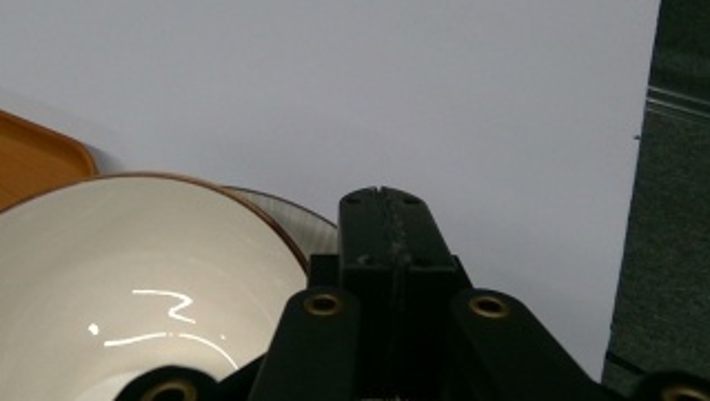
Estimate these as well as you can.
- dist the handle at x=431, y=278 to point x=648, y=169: handle not visible
- camera-to-bowl at x=83, y=300 distance: 14.1 centimetres
